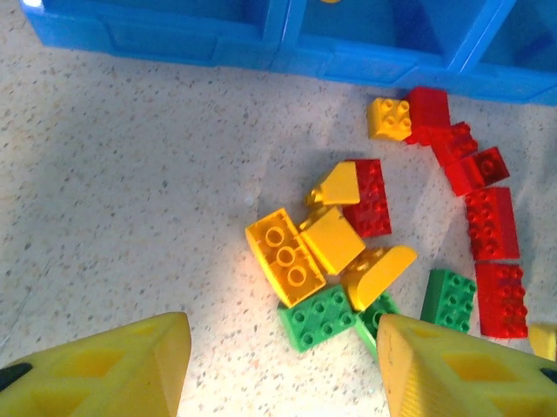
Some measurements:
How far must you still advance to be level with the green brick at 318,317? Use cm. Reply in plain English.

The approach-axis offset between the TCP and the green brick at 318,317 is 11.2 cm.

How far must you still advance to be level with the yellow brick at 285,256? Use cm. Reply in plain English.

The approach-axis offset between the TCP and the yellow brick at 285,256 is 13.2 cm.

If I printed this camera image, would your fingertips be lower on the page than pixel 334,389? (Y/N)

N.

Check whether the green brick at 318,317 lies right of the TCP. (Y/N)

Y

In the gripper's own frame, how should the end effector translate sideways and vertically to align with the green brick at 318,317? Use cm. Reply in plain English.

In the end effector's frame, pointing the fingers straight at the green brick at 318,317 calls for a shift of 2.5 cm to the right and 10.5 cm down.

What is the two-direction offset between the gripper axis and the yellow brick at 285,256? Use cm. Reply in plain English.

The in-plane displacement from the gripper axis to the yellow brick at 285,256 amounts to 0.2 cm to the right and 6.8 cm down.

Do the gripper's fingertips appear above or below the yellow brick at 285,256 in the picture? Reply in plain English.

In the picture, the gripper's fingertips are below the yellow brick at 285,256.

